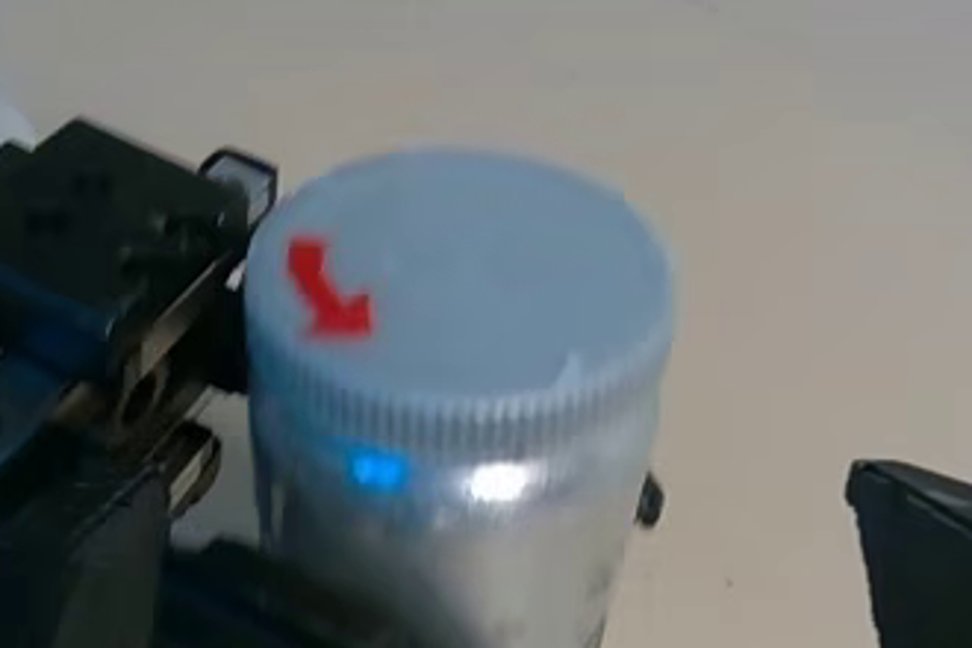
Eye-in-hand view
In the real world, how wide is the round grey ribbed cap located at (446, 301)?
~0.054 metres
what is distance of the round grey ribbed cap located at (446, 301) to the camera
~0.144 metres
